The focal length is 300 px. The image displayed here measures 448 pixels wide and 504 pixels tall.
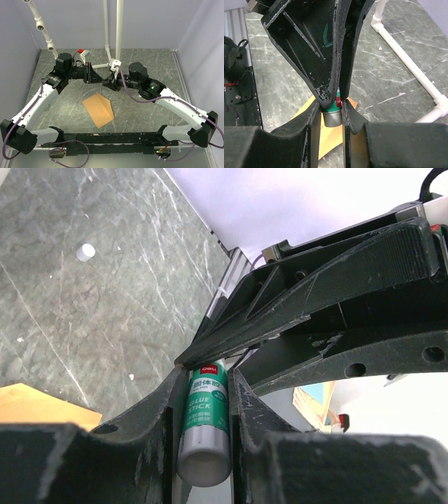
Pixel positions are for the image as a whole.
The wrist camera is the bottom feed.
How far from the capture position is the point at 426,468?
0.032m

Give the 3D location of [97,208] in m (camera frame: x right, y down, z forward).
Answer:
(-0.209, -0.211, 0.496)

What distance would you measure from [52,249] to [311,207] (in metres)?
0.539

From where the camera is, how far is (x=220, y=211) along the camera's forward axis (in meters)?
0.756

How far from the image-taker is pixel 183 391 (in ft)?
0.355

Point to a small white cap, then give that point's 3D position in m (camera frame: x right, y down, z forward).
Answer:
[84, 252], at (-0.204, -0.123, 0.440)

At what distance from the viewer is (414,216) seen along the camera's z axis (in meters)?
0.126

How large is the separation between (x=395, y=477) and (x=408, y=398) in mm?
1677

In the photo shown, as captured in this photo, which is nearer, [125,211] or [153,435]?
[153,435]

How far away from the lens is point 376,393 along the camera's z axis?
4.786 ft

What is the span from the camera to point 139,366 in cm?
48.6

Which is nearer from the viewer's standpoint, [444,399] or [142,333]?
[142,333]

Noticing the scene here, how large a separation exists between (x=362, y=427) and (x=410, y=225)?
1.814 meters

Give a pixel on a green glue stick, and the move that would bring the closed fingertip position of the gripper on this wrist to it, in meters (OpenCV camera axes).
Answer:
(207, 409), offset (0.000, 0.010, -0.034)

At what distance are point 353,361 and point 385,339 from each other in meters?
0.017

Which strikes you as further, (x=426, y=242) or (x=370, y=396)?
(x=370, y=396)

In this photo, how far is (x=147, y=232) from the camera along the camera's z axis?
1.876 ft

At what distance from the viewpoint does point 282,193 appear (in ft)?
2.229

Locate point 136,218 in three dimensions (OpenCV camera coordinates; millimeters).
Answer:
(-162, -217, 559)
